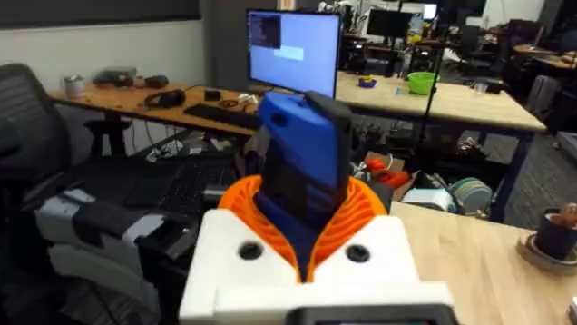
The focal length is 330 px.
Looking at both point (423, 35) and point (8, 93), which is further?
point (423, 35)

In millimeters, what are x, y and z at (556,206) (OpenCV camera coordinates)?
(2337, 384, 2859)

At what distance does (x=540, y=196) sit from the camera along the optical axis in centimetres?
300.8

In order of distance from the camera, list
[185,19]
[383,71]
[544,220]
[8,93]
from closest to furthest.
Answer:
[544,220]
[8,93]
[185,19]
[383,71]

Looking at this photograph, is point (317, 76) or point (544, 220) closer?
point (544, 220)

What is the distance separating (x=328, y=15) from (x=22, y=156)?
4.825 ft

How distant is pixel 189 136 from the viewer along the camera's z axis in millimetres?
3193

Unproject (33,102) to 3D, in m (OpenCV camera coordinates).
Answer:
(-1.214, -0.288, 1.581)

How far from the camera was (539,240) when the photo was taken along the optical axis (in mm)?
720

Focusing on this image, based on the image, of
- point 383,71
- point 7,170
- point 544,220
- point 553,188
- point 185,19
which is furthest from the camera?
point 383,71

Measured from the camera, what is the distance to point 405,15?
16.526 ft

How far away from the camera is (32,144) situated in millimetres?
1538

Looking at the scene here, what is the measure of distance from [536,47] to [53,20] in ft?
22.402

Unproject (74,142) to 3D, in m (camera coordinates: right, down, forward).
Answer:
(-1.373, -0.126, 2.141)

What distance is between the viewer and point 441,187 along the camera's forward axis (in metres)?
1.061

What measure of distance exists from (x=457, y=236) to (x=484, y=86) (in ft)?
8.127

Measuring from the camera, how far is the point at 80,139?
2172mm

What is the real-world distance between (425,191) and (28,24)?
83.50 inches

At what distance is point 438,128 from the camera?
8.729ft

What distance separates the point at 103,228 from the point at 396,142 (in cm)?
285.6

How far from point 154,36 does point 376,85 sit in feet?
5.945

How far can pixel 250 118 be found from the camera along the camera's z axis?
5.370 feet

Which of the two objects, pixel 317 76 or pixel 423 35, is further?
pixel 423 35
